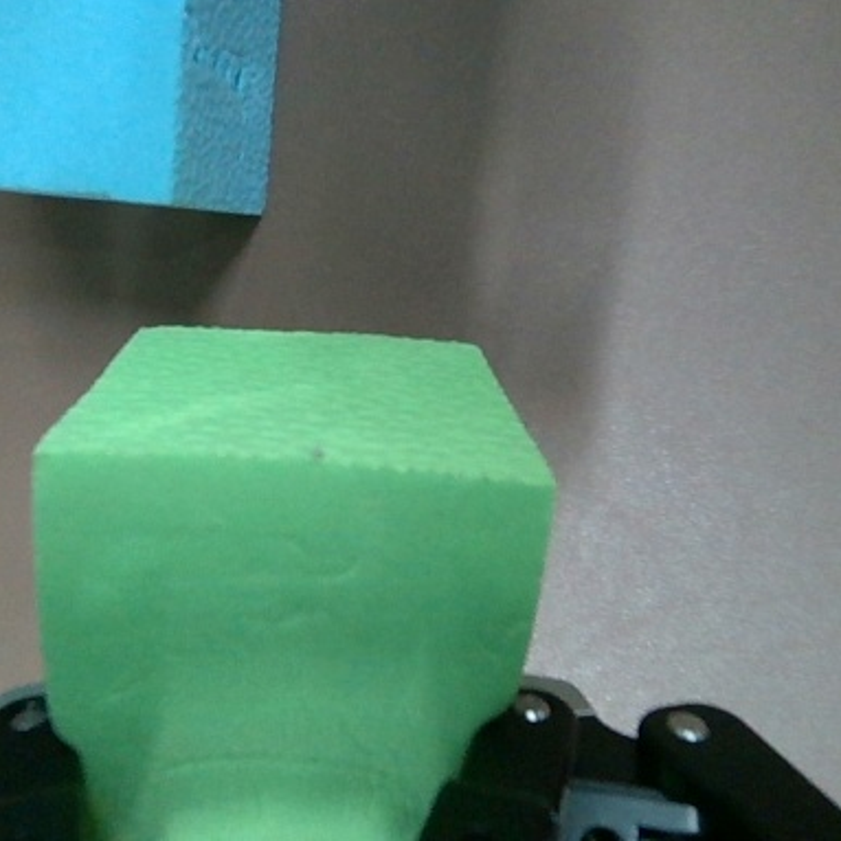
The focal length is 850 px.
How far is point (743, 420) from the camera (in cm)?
19.2
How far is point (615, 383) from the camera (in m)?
0.195
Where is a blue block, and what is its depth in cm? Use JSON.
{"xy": [73, 27], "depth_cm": 14.5}
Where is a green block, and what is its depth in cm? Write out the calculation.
Position in the image: (293, 523)
Opposite edges: (38, 584), (539, 584)
Apparent size = 539 − 38 = 501 px
True size ≈ 5.6 cm
Distance = focal length × true size / apparent size = 850 × 5.6 / 501 = 9.5 cm
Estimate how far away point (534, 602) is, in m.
0.098
